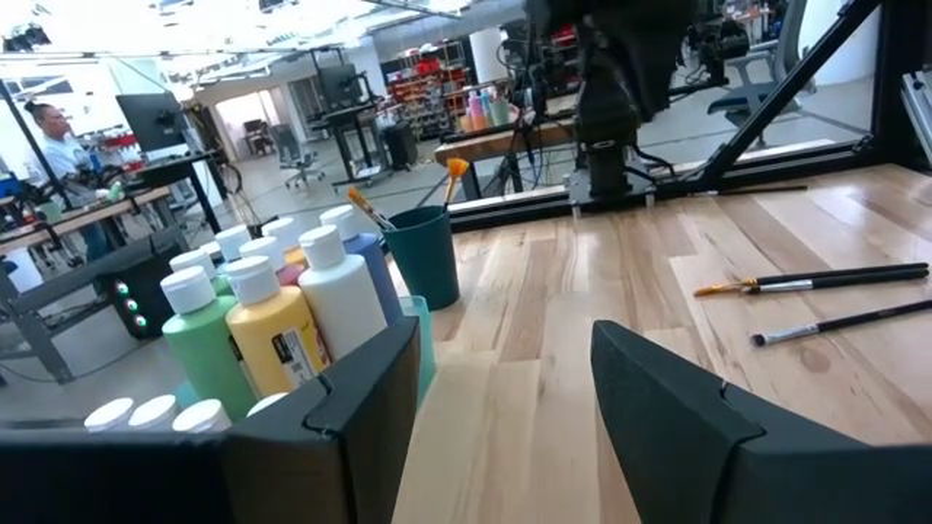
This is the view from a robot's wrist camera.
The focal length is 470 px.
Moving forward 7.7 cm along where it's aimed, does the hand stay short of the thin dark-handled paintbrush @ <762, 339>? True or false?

true

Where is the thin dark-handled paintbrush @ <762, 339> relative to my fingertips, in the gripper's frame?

right: 19.3 cm, then down: 10.4 cm, then forward: 19.2 cm

